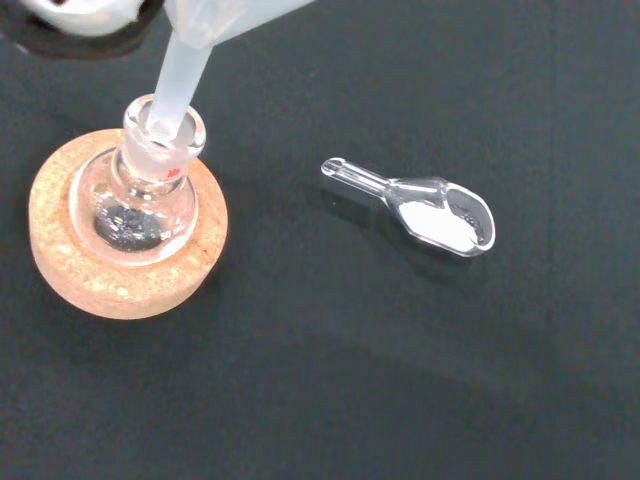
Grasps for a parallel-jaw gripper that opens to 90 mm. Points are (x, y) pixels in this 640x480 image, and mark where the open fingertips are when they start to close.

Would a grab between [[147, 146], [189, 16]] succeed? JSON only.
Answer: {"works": false, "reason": "finger_hits_object"}

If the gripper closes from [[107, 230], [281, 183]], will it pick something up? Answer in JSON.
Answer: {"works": false, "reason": "slips"}

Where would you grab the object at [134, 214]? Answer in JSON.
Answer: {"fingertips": [[80, 105], [238, 164]]}

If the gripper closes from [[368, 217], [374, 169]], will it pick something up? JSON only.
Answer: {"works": true}

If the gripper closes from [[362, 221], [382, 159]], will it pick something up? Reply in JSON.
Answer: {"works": true}

